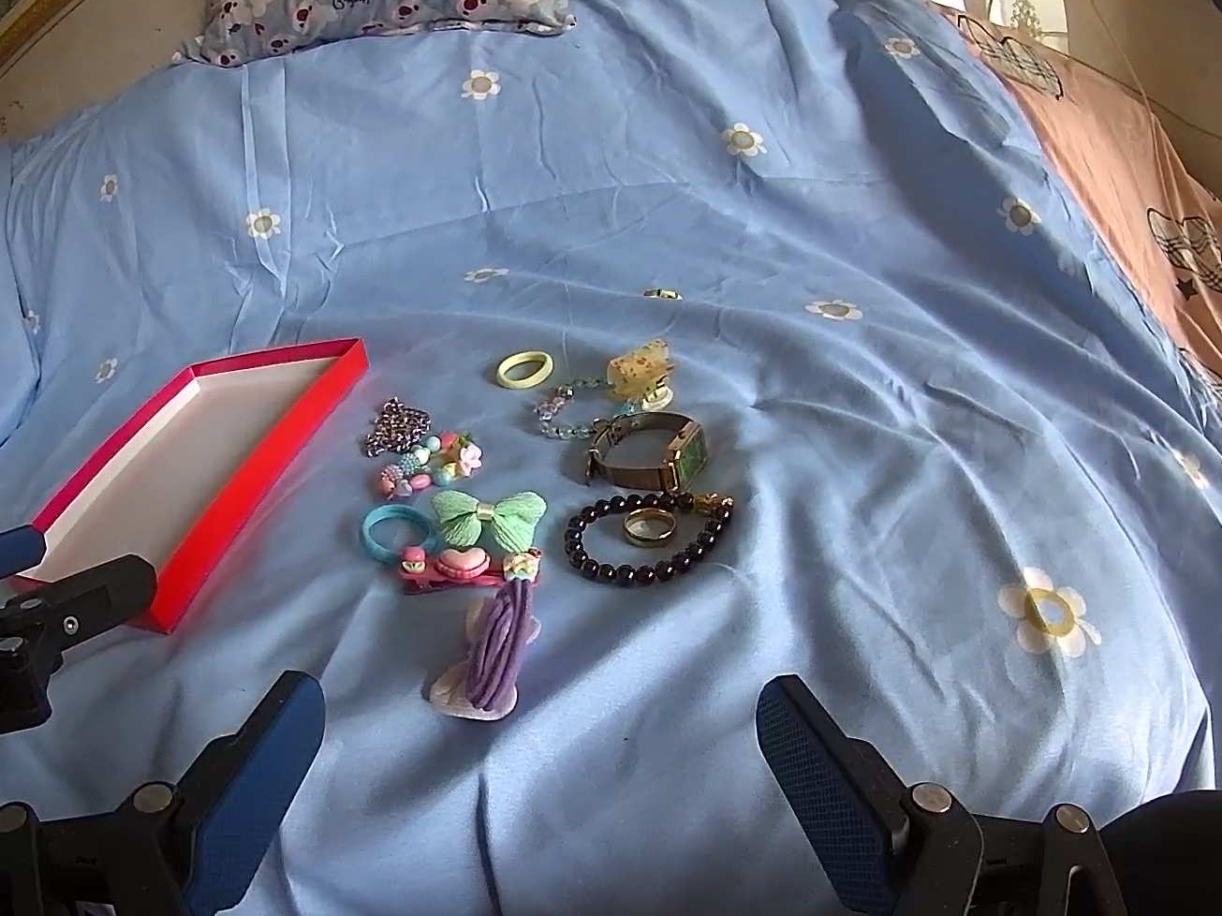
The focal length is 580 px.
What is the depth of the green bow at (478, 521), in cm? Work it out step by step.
Physical size ≈ 4.1 cm
Edges: (439, 520), (538, 523)
Size in pixels = √((538 - 439)² + (523 - 520)²) = 99 px
Distance = focal length · physical size / size in pixels = 580 · 4.1 / 99 = 24.0 cm
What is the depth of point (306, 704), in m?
0.10
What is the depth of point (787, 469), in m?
0.25
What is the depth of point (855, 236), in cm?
47.2
